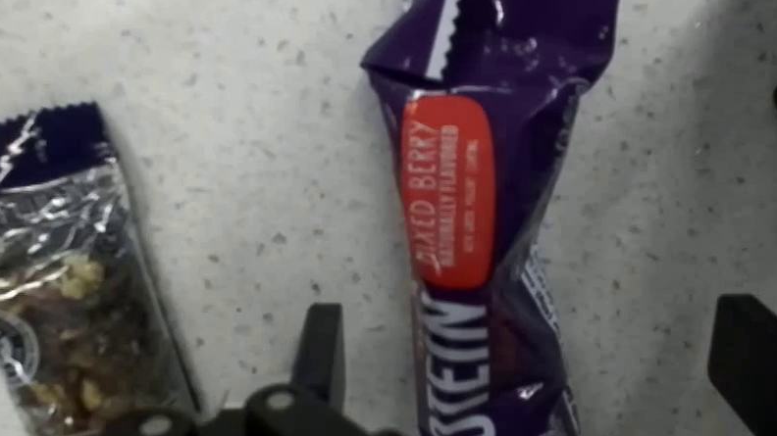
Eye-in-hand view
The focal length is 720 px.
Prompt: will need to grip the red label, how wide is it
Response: 18 mm

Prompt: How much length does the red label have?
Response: 37 mm

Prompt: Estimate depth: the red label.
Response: 134 mm

